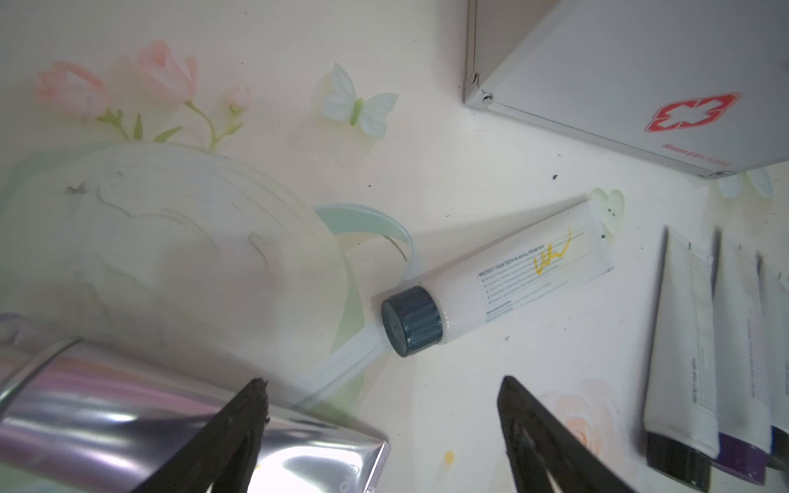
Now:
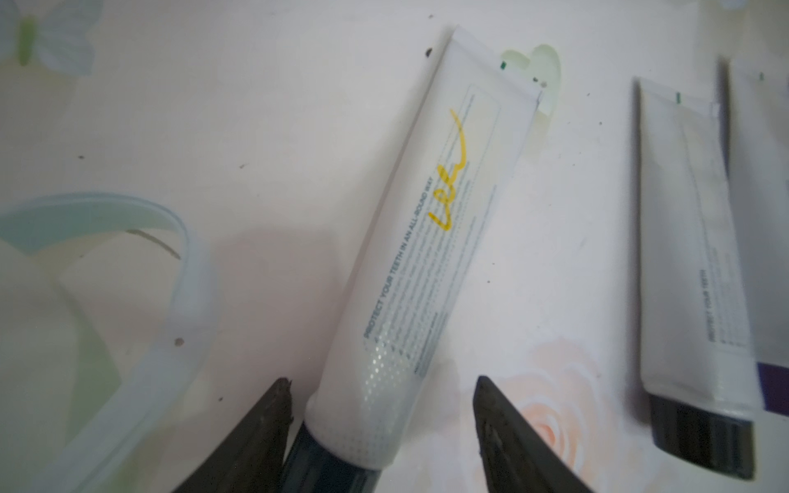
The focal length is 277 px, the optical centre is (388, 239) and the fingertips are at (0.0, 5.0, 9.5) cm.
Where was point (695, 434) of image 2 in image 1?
[678, 458]
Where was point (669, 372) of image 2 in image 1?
[664, 418]
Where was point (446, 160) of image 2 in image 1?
[554, 246]
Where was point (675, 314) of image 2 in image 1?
[674, 381]
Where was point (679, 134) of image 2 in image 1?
[689, 270]
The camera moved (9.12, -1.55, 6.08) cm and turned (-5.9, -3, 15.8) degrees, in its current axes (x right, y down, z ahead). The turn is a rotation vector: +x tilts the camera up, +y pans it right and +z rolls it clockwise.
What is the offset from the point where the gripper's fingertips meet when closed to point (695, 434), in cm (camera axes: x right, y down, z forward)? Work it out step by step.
Match in image 1: (678, 458)
Lens distortion: small, but non-square pixels can throw off triangulation
Estimated depth ≈ 10.5 cm
Right of the camera ≈ 11.7 cm
Down from the camera ≈ 7.0 cm
From the fingertips = (right, down, depth) − fingertips = (11.7, 7.0, 10.5) − (0.0, 5.0, 9.5) = (11.7, 2.0, 1.0) cm
If I closed now, would that point be between the fingertips? no
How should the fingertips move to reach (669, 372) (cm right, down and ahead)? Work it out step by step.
Match in image 1: (664, 418)
Lens distortion: small, but non-square pixels can throw off triangulation
Estimated depth ≈ 11.1 cm
Right of the camera ≈ 11.3 cm
Down from the camera ≈ 5.0 cm
From the fingertips = (right, down, depth) − fingertips = (11.3, 5.0, 11.1) − (0.0, 5.0, 9.5) = (11.3, 0.0, 1.6) cm
If I closed now, would that point be between the fingertips? no
